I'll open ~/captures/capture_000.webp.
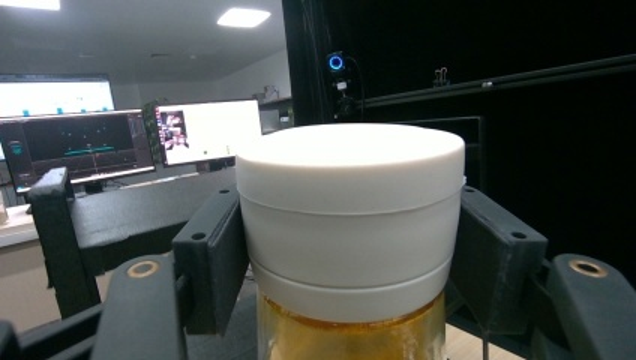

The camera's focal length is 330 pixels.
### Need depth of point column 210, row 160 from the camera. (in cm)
The distance from the camera to point column 210, row 160 comes out to 177.8 cm.

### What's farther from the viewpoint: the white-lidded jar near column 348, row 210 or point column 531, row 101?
Seen from the camera, of the white-lidded jar near column 348, row 210 and point column 531, row 101 the further one is point column 531, row 101.

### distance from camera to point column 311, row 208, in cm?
The camera is separated from point column 311, row 208 by 6.2 cm.

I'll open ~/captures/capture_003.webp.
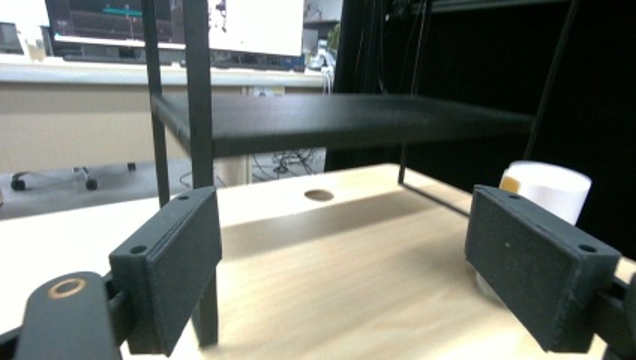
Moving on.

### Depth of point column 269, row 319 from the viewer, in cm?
The camera sees point column 269, row 319 at a depth of 29.7 cm.

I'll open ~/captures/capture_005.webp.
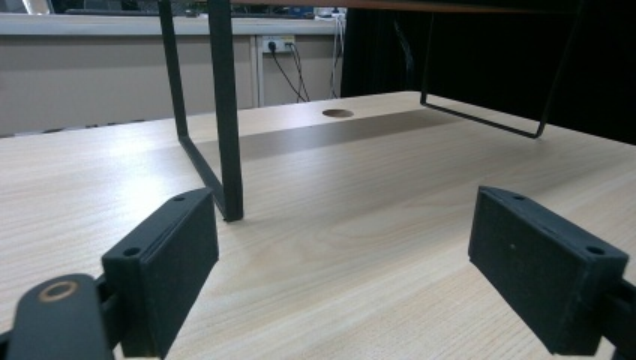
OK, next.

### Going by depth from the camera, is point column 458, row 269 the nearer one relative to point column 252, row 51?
Yes

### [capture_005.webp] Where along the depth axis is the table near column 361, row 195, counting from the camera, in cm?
The table near column 361, row 195 is at a depth of 34.0 cm.

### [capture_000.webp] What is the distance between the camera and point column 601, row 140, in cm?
The estimated depth of point column 601, row 140 from the camera is 76.1 cm.

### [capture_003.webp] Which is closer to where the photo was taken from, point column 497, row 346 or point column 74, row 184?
Of point column 497, row 346 and point column 74, row 184, the shallower in depth is point column 497, row 346.

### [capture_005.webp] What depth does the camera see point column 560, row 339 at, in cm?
By my estimate, point column 560, row 339 is 6.8 cm from the camera.

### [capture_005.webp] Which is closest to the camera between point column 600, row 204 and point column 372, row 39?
In the depth comparison of point column 600, row 204 and point column 372, row 39, the closer one is point column 600, row 204.

